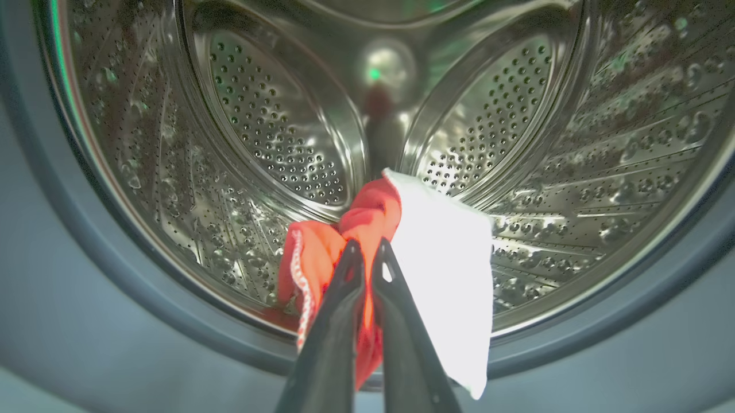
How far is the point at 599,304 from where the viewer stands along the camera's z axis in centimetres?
16.6

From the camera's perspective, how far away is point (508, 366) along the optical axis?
18.1cm

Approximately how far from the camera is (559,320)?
178 mm

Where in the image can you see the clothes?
(442, 258)

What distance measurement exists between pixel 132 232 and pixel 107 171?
1.32 inches

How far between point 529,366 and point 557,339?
0.025m

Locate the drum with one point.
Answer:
[258, 126]

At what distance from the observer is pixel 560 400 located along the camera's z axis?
0.157 meters

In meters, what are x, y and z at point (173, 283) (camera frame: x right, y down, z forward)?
(-0.111, 0.048, 0.156)

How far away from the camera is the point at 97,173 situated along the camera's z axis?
0.121 metres

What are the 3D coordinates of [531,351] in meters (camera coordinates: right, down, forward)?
(0.108, 0.100, 0.180)

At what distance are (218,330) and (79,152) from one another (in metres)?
0.115

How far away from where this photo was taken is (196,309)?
16.0cm

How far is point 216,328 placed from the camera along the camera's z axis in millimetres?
163

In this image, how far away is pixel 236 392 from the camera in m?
0.151
